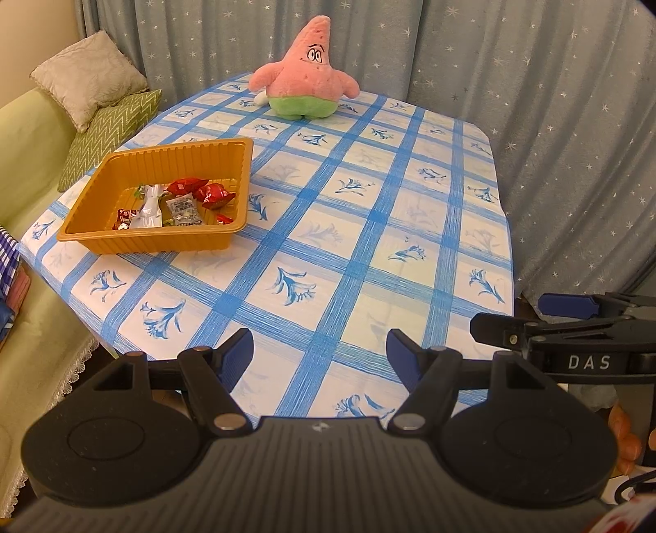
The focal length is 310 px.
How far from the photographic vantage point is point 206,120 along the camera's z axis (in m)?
0.632

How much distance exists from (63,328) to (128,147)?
2.180ft

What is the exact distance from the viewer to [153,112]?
100.2cm

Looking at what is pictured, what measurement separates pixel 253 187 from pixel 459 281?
0.348 meters

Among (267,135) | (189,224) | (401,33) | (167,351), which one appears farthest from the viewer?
(401,33)

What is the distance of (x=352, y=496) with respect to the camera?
40 millimetres

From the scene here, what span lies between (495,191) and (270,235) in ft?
1.490

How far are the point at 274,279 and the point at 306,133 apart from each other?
37.6 cm

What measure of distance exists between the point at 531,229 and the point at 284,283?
1.057 m

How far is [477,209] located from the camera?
49.6cm

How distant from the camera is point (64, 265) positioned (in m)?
0.347

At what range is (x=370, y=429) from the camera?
5.8 centimetres

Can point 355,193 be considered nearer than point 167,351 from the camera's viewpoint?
No

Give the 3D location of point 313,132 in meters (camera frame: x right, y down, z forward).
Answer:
(-0.015, -0.273, 0.615)

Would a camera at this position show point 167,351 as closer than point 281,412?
No

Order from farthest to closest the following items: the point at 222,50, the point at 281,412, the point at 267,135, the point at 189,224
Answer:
the point at 222,50
the point at 267,135
the point at 189,224
the point at 281,412

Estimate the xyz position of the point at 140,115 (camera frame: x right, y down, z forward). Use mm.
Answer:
(-684, -551, 924)

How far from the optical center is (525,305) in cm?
118.8

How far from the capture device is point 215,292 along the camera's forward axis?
352mm

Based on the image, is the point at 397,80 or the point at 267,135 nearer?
the point at 267,135

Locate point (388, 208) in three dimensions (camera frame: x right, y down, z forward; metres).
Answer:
(0.108, -0.082, 0.474)

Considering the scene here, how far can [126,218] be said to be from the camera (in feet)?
1.262

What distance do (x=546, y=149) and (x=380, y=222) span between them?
0.787m
